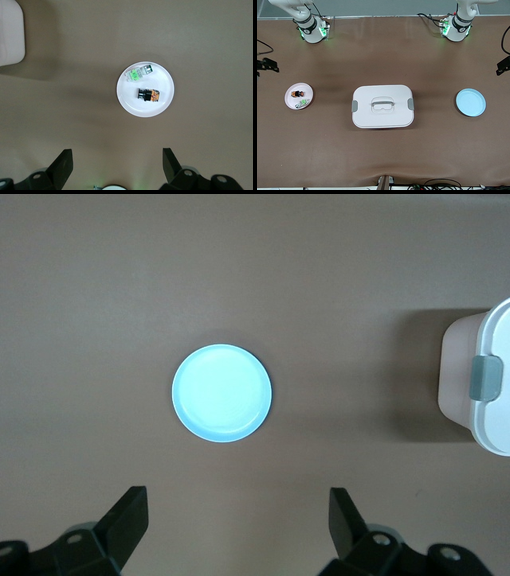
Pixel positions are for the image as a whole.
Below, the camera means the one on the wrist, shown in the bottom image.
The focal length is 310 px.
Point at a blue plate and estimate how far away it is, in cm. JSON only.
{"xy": [222, 394], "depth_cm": 58.9}
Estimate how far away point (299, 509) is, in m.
0.629
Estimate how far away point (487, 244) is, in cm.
55.6
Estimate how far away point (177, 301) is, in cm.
56.7
